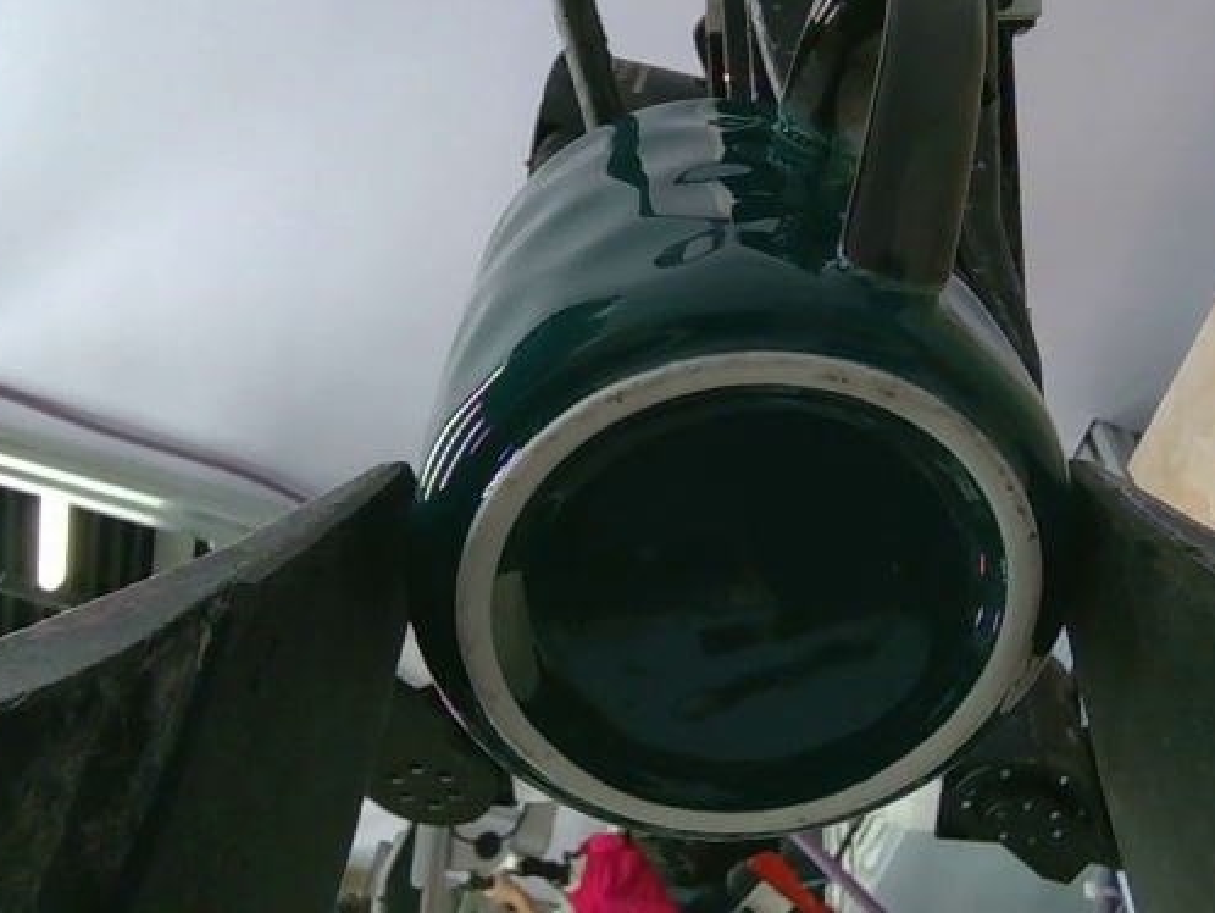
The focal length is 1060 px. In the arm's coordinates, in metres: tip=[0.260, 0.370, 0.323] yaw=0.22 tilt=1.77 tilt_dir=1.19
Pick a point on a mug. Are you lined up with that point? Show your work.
Mug: at (738, 528)
Where the gripper would land, going straight down: right of the image
Offset right in the image ≈ 0.007 m (measured in the arm's xy plane; from this camera angle, the point appears left of the landing spot)
Offset up in the image ≈ -0.030 m
Image right, in the arm's axes = (cos(yaw), sin(yaw)) = (cos(0.22), sin(0.22)) = (0.976, 0.218)
Image up, in the arm's axes = (-sin(yaw), cos(yaw)) = (-0.218, 0.976)
Move = offset right × image right + offset up × image up = 0.007 × (0.976, 0.218) + (-0.030) × (-0.218, 0.976) = (0.013, -0.028) m
New position = tip + move = (0.260, 0.370) + (0.013, -0.028) = (0.273, 0.342) m
Length of the move = √(0.013² + (-0.028)²) = 0.031 m
Lined up (within 0.02 m)? 0.031 ≥ 0.02, so no
